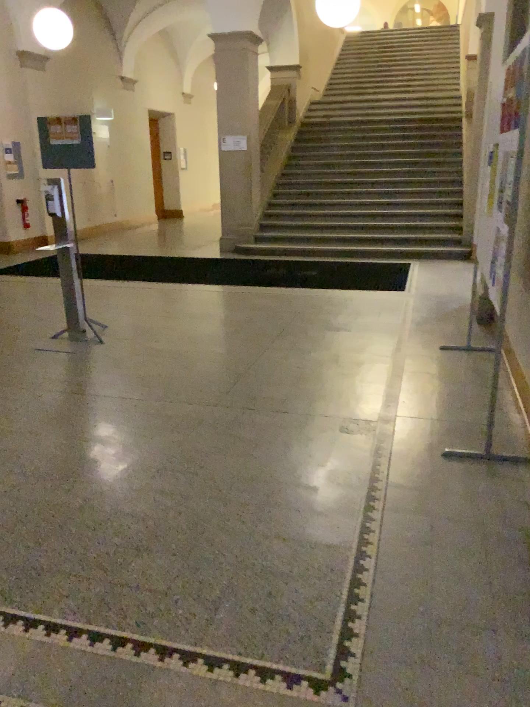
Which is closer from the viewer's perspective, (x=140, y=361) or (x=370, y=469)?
(x=370, y=469)

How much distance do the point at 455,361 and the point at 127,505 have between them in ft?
8.87

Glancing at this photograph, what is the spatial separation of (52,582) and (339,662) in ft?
3.48

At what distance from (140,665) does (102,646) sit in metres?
0.16

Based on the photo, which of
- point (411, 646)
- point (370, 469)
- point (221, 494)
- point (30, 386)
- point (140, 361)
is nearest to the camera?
point (411, 646)

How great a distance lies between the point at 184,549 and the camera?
7.50 feet

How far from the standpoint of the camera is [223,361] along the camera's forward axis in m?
4.39

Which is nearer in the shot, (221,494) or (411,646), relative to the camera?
(411,646)

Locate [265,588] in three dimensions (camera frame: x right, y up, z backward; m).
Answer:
(0.00, -0.86, -2.07)

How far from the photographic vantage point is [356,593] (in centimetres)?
203

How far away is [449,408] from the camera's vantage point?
350 centimetres

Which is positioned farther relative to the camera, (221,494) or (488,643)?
(221,494)

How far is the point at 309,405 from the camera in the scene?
11.8ft

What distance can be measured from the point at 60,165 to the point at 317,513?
368 centimetres

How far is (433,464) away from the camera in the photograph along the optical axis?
2875mm

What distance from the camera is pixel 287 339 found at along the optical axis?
4871 mm

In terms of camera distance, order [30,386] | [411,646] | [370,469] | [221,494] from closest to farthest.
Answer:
[411,646] → [221,494] → [370,469] → [30,386]

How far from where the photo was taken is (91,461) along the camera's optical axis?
2975 millimetres

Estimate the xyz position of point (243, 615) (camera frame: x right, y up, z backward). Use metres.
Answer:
(-0.07, -0.90, -1.94)

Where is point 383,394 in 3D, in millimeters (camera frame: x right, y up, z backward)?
(764, -313, -3719)

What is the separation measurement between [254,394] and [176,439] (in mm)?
729

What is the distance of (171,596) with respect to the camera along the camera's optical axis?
2.04 metres

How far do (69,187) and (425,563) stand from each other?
4.04 m
